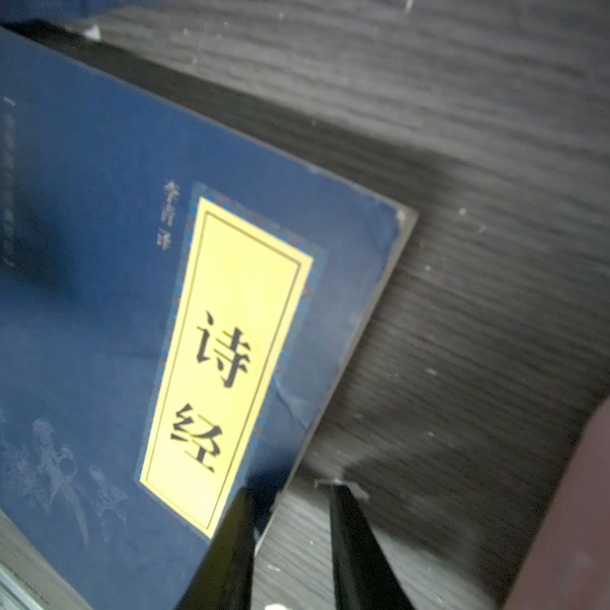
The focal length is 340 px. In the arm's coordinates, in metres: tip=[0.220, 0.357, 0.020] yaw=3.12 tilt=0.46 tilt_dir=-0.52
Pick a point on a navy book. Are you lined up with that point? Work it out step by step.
Navy book: at (103, 275)
Spot straight below the gripper: (312, 487)
Error right in the picture ~ -0.058 m
Error up in the picture ~ 0.056 m
Picture right, in the arm's axes = (cos(yaw), sin(yaw)) = (cos(3.12), sin(3.12)) = (-1.000, 0.022)
Picture up, in the arm's axes = (-sin(yaw), cos(yaw)) = (-0.022, -1.000)
Move = error right * picture right + error up * picture up = -0.058 * (-1.000, 0.022) + 0.056 * (-0.022, -1.000) = (0.057, -0.057) m
New position = tip + move = (0.220, 0.357) + (0.057, -0.057) = (0.277, 0.300) m
Length of the move = sqrt(0.057**2 + (-0.057)**2) = 0.081 m
Lined up (within 0.02 m)? 0.081 >= 0.02, so no
